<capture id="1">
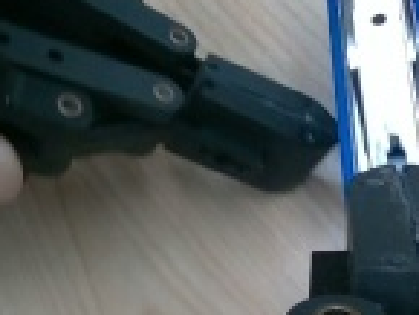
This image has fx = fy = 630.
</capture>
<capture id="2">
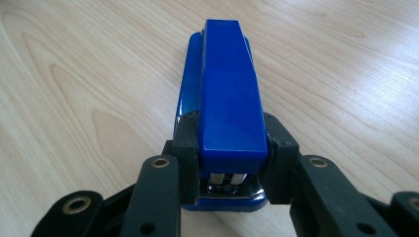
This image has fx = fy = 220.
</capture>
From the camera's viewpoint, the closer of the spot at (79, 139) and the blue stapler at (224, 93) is the blue stapler at (224, 93).
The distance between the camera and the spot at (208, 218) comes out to 11.5 centimeters.
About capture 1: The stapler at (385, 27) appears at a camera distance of 13.6 centimeters.
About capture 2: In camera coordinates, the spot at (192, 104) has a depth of 11.9 centimeters.
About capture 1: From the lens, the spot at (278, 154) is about 16.1 centimeters away.
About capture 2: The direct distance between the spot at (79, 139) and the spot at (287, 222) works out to 13.2 centimeters.
